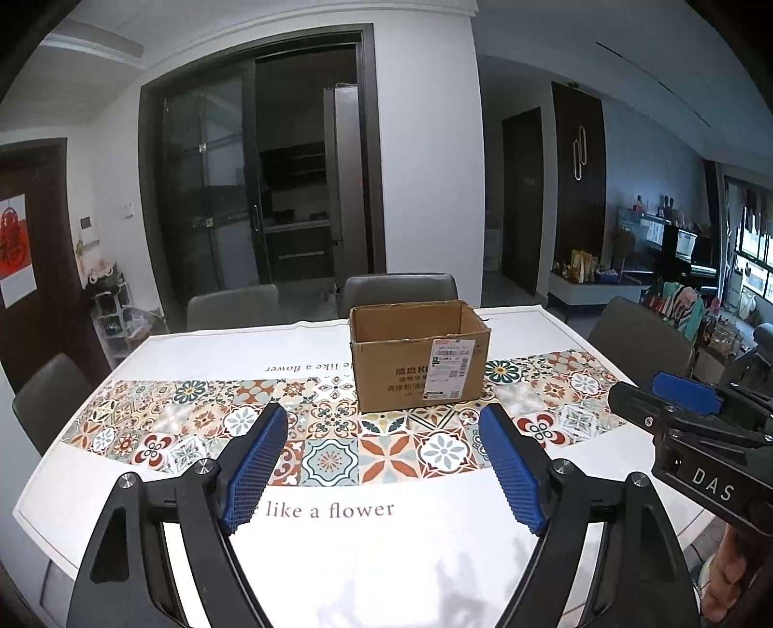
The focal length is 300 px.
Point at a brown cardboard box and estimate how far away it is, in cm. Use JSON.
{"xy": [454, 323], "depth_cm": 61.8}
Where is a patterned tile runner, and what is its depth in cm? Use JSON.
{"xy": [162, 426], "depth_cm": 47.6}
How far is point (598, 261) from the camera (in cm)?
247.3
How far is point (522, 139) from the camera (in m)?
2.558
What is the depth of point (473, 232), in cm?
160.3
